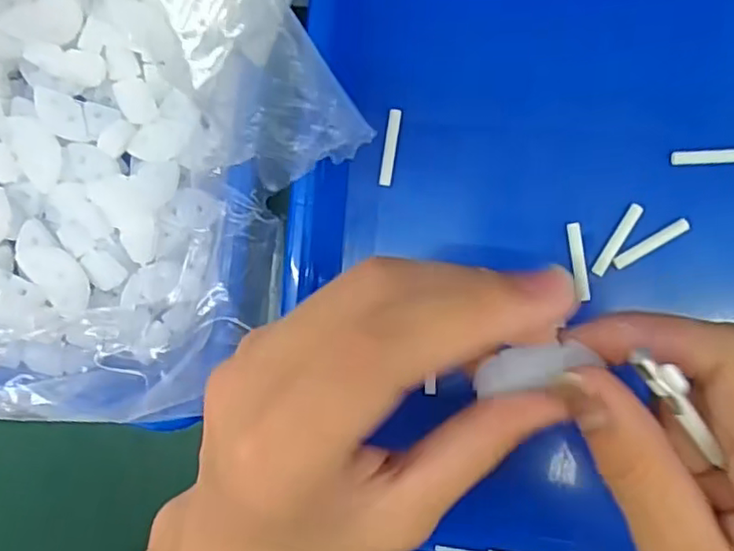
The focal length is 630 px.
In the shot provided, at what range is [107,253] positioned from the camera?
29.1cm

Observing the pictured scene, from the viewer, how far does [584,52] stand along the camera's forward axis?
0.27 m

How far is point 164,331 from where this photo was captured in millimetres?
266

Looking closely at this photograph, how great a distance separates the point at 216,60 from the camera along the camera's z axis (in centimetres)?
19.3

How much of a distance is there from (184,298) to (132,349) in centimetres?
2.9

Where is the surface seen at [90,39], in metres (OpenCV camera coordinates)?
(-0.119, -0.102, 0.276)

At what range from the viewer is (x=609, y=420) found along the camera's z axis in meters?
0.17

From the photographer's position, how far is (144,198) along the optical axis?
283mm

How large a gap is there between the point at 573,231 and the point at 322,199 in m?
0.11

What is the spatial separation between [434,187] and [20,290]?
19.3 centimetres

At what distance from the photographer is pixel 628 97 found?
26.9 cm

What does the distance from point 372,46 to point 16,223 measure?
18.1 cm

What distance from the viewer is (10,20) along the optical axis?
0.913ft

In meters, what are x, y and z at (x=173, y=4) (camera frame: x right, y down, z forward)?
(-0.057, -0.080, 0.189)

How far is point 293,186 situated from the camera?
26.6 cm

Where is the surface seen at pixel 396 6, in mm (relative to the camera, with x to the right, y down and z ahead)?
(13, -117, 275)

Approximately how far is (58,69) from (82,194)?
5.6cm

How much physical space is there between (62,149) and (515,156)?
0.677ft

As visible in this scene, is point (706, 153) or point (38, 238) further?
point (38, 238)

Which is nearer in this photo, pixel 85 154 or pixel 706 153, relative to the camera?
pixel 706 153
